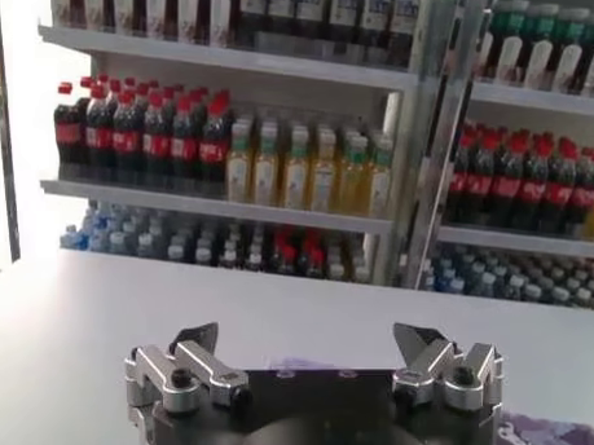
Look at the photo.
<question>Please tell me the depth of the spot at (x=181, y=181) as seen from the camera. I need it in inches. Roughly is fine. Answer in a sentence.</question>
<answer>The camera's distance to the spot at (x=181, y=181) comes out to 43 in.</answer>
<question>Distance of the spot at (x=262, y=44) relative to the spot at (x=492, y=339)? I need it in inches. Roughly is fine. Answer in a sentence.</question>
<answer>The spot at (x=262, y=44) lies at a distance from the spot at (x=492, y=339) of about 32 in.</answer>
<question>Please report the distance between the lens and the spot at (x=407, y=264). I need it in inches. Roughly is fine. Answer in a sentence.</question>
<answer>The scene depth at the spot at (x=407, y=264) is 41 in.</answer>
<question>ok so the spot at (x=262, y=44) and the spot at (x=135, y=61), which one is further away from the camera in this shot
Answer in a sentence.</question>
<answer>In this photo, of the spot at (x=262, y=44) and the spot at (x=135, y=61), the more distant one is the spot at (x=135, y=61).</answer>
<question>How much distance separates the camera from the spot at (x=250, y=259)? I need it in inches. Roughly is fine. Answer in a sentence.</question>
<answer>Seen from the camera, the spot at (x=250, y=259) lies at a depth of 45 in.</answer>
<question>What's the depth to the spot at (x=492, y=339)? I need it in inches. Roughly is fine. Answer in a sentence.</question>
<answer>In camera coordinates, the spot at (x=492, y=339) has a depth of 20 in.</answer>
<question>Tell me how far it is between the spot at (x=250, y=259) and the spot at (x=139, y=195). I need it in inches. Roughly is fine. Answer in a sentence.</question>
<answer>distance from the spot at (x=250, y=259) to the spot at (x=139, y=195) is roughly 13 in</answer>
